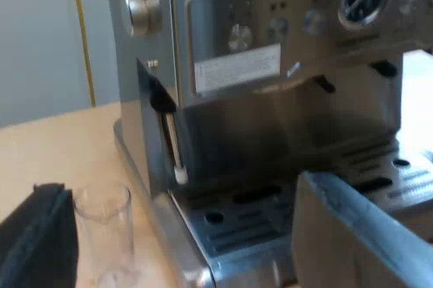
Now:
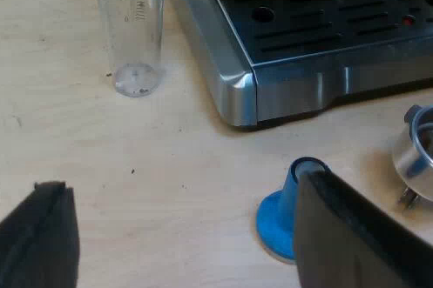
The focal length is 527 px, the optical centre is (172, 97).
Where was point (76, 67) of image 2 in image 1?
hidden
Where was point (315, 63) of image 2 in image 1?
[259, 255]
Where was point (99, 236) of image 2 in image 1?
out of view
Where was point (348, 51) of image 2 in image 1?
[285, 242]
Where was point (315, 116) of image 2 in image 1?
out of view
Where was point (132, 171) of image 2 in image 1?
out of view
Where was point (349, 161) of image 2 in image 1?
out of view
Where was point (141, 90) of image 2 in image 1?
out of view
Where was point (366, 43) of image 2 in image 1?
hidden
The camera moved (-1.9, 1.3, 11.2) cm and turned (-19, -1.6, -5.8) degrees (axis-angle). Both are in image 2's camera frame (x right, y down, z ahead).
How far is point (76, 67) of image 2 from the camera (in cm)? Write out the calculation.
Match in image 1: hidden, so can't triangulate
Depth by eye: about 46.6 cm
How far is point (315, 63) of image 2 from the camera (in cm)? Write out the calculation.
Match in image 1: (259, 255)
Lens distortion: small
Without the rotation = (259, 255) rotated by (19, 1.6, 5.8) degrees = (263, 85)
Parallax in x = 263 - 315 = -52 px
Pixels from centre = 263 - 172 = 91 px
Depth = (focal length * move right - pixels from centre * move ahead) / parallax = (527 * (-1.9) - 91 * 11.2) / (-52) = (-1001.3 - 1019.2) / (-52) = -2020.5 / (-52) = 38.9 cm
